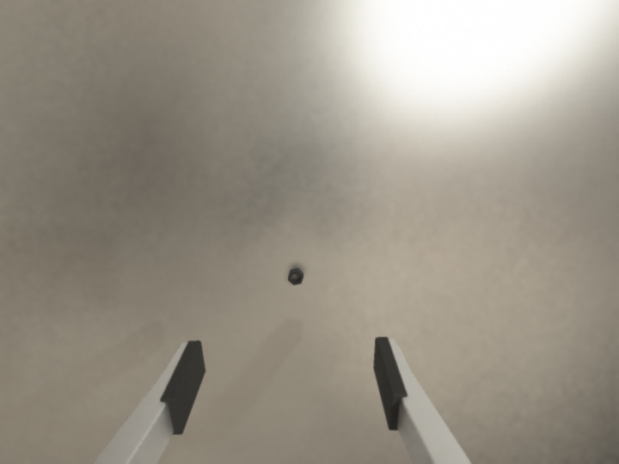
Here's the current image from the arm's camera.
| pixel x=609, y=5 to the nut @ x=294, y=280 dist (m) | 0.229 |
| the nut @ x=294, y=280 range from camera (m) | 0.235 |
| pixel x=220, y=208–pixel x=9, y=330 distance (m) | 0.187 |
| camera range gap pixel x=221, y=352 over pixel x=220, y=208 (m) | 0.041 |
